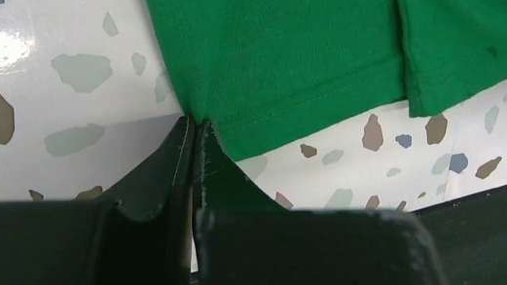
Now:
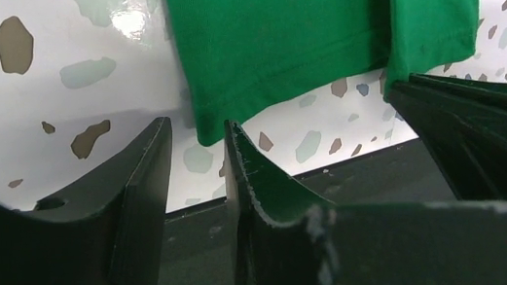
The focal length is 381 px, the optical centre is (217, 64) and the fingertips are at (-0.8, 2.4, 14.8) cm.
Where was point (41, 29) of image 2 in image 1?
[21, 100]
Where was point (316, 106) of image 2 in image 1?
[344, 162]
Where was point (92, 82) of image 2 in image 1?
[79, 149]
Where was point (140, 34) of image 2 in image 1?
[128, 98]
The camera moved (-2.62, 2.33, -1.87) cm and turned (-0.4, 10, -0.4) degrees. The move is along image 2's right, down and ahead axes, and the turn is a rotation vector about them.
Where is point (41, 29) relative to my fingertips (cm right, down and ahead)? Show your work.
In image 1: (21, 100)
Lens distortion: small
Without the rotation = (21, 100) rotated by (0.4, -10, 0.4) degrees = (-73, 100)
Parallax in x = -73 − 41 = -114 px
Pixels from centre = -73 − 217 = -290 px
Depth = (focal length × move right − pixels from centre × move ahead) ÷ parallax = (381 × (-2.62) − (-290) × (-1.87)) ÷ (-114) = (-998.22 − 542.3) ÷ (-114) = -1540.52 ÷ (-114) = 13.5 cm
Right of the camera = (x − centre x) × depth ÷ focal length = (41 − 217) × 13.5 ÷ 381 = -6.2 cm
Down from the camera = (y − centre y) × depth ÷ focal length = (29 − 64) × 13.5 ÷ 381 = -1.2 cm
From the fingertips = (right, down, depth) − fingertips = (-6.2, -1.2, 13.5) − (-0.8, 2.4, 14.8) = (-5.4, -3.6, -1.3) cm
Between the fingers? no
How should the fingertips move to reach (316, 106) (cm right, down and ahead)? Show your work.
In image 1: (344, 162)
Lens distortion: small
Without the rotation = (344, 162) rotated by (0.4, -10, 0.4) degrees = (273, 156)
Parallax in y = 156 − 106 = 50 px
Pixels from centre = 156 − 64 = 92 px
Depth = (focal length × move down − pixels from centre × move ahead) ÷ parallax = (381 × 2.33 − 92 × (-1.87)) ÷ 50 = (887.73 − (-172.04)) ÷ 50 = 1059.77 ÷ 50 = 21.2 cm
Right of the camera = (x − centre x) × depth ÷ focal length = (316 − 217) × 21.2 ÷ 381 = 5.5 cm
Down from the camera = (y − centre y) × depth ÷ focal length = (106 − 64) × 21.2 ÷ 381 = 2.3 cm
From the fingertips = (right, down, depth) − fingertips = (5.5, 2.3, 21.2) − (-0.8, 2.4, 14.8) = (6.3, -0.1, 6.4) cm
Between the fingers? no
